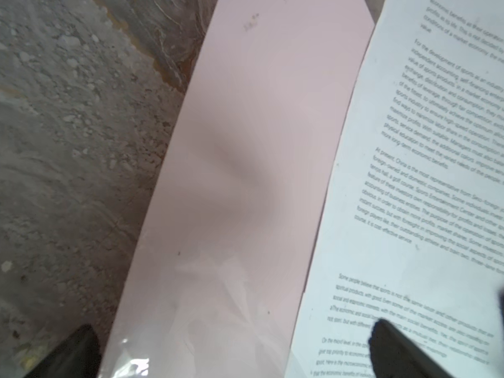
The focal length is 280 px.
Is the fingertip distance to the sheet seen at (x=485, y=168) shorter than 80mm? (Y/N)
N
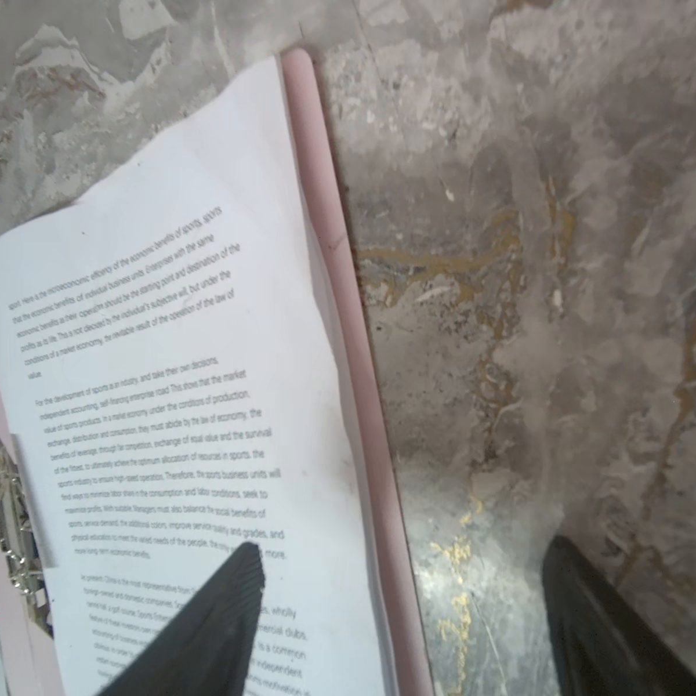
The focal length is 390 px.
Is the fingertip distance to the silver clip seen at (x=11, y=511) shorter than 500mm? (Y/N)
Y
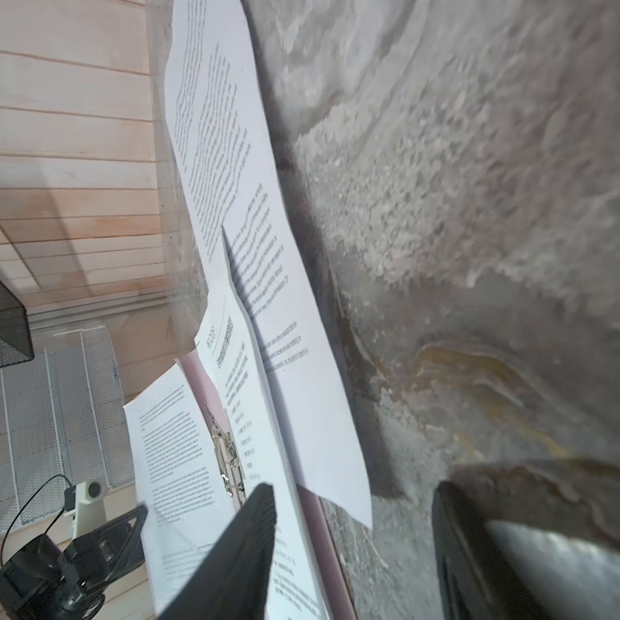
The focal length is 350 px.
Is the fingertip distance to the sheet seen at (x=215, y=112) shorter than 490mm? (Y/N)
Y
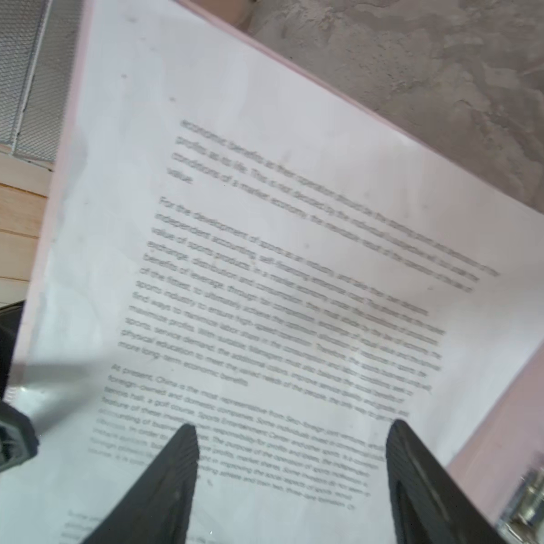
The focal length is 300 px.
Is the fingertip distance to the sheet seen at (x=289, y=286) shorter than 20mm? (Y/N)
N
